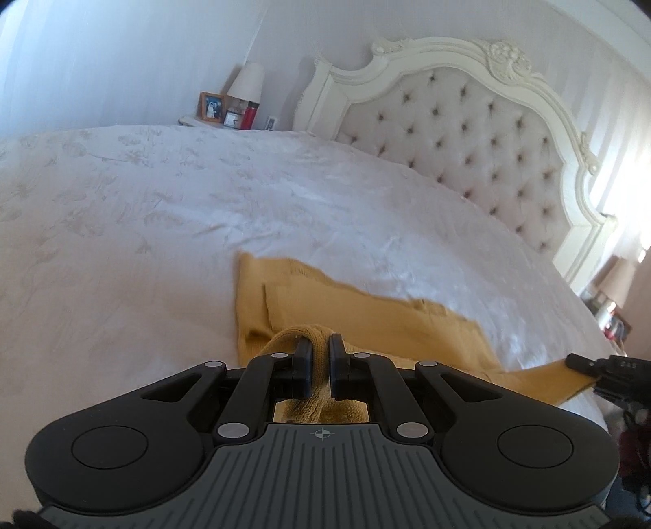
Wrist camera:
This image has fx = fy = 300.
- How far off is the mustard-yellow knitted garment seen at 366,313 from whoever took this picture?
- I'd estimate 16.3 inches.
- Depth reading at the red bottle seen at 249,115?
- It's 54.6 inches away.
- What's the camera's distance to the tufted headboard seen at 467,134?
- Maybe 47.9 inches.
- What distance separates the lamp seen at 246,81 from the camera?
- About 55.9 inches from the camera.
- Can you tell me which is farther away, the surface at 101,203 or the surface at 439,245?
- It's the surface at 439,245.
- Less than 26 inches between the lens and the surface at 285,115? Answer yes or no.
- no
- dist the tufted headboard seen at 467,134 to the mustard-yellow knitted garment seen at 366,313?
- Looks like 49.0 inches.
